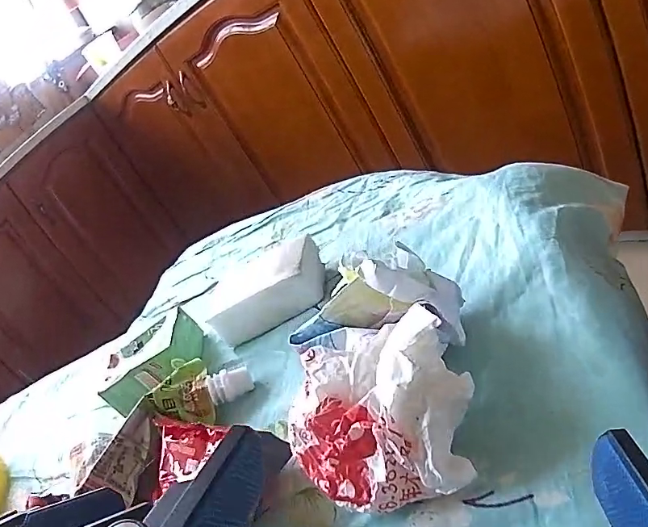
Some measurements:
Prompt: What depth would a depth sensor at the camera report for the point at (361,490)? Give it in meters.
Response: 0.162 m

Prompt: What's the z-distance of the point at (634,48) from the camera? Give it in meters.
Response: 0.556 m

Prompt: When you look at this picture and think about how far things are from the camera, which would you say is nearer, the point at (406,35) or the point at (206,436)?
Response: the point at (206,436)

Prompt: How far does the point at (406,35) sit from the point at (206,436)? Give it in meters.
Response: 0.717 m

